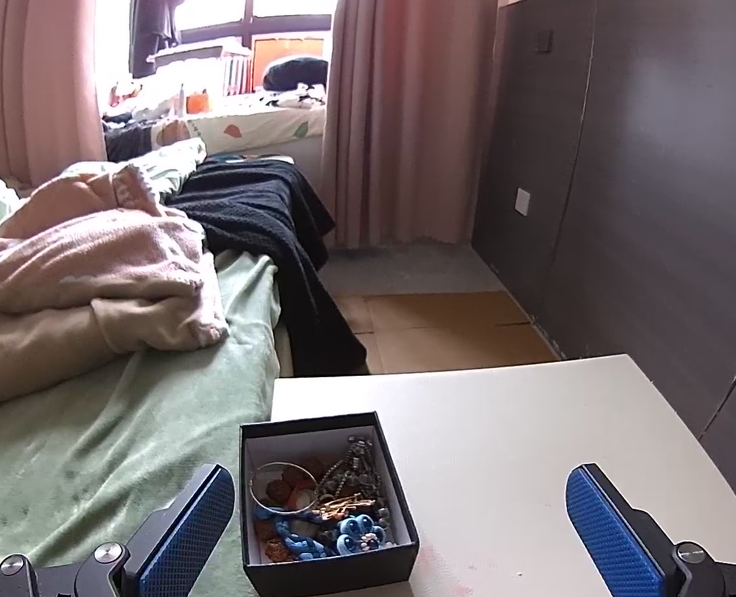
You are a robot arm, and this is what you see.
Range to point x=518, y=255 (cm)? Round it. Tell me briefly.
In this image, the depth of point x=518, y=255 is roughly 144 cm.
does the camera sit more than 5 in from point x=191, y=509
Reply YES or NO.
NO
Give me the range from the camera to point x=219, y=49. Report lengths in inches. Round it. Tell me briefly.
In camera coordinates, point x=219, y=49 has a depth of 57 in.
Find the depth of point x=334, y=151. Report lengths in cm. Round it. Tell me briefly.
Along the camera's viewing axis, point x=334, y=151 is 152 cm out.
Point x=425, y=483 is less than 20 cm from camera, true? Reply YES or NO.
NO
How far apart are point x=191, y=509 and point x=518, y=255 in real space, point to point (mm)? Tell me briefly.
Taking depth into account, point x=191, y=509 and point x=518, y=255 are 1504 mm apart.
